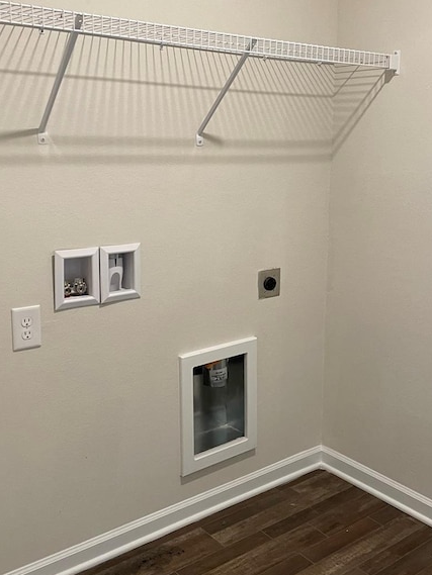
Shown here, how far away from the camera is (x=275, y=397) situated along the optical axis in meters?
2.87

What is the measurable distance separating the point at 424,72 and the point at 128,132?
109 cm

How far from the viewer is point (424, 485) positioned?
2638 millimetres

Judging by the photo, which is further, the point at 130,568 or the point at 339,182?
the point at 339,182

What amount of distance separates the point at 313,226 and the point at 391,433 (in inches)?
35.5

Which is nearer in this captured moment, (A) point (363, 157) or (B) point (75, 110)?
(B) point (75, 110)

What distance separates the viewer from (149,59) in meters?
2.22

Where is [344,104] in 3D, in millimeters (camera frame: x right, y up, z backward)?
(527, 752, -2739)

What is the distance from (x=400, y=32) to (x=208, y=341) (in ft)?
4.47

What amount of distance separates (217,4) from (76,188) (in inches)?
32.8

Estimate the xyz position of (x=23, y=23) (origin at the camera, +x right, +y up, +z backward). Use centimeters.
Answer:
(-49, 67, -173)

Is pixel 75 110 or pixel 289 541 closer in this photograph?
pixel 75 110

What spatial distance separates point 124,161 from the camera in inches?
87.8

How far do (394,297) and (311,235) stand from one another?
0.44 metres

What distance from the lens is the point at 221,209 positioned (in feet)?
8.24

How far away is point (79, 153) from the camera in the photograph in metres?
2.13

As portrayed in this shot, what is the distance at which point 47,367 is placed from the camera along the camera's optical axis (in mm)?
2196

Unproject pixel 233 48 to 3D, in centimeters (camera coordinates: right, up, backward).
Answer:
(6, 85, -238)

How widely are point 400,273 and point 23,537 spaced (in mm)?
1628

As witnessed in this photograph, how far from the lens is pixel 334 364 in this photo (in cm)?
297

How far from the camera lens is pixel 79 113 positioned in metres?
2.11
